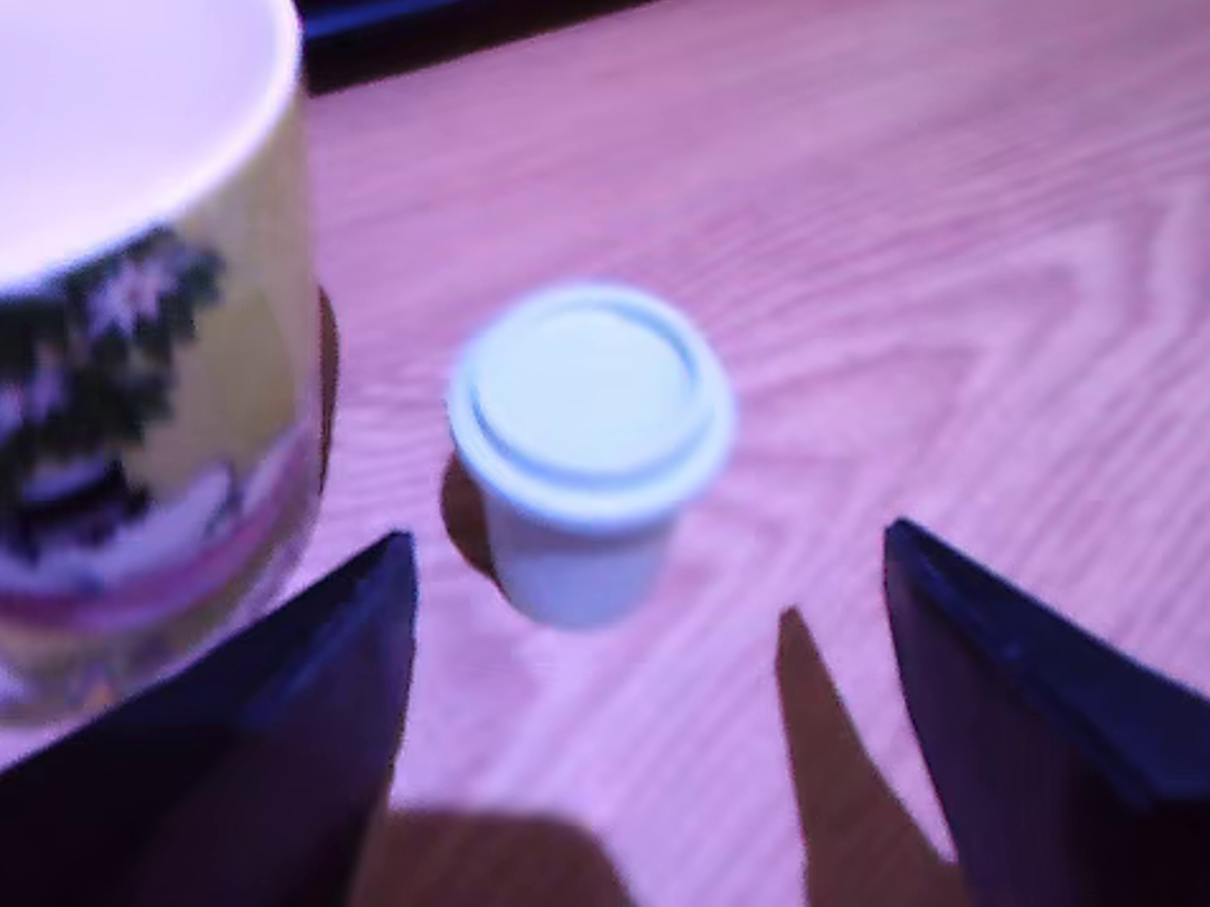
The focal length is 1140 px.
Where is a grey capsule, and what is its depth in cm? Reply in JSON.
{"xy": [588, 440], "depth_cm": 13.9}
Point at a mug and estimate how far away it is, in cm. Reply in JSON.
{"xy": [36, 301], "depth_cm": 9.9}
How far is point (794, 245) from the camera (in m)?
0.23
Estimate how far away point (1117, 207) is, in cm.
24.7
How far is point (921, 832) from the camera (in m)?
0.15
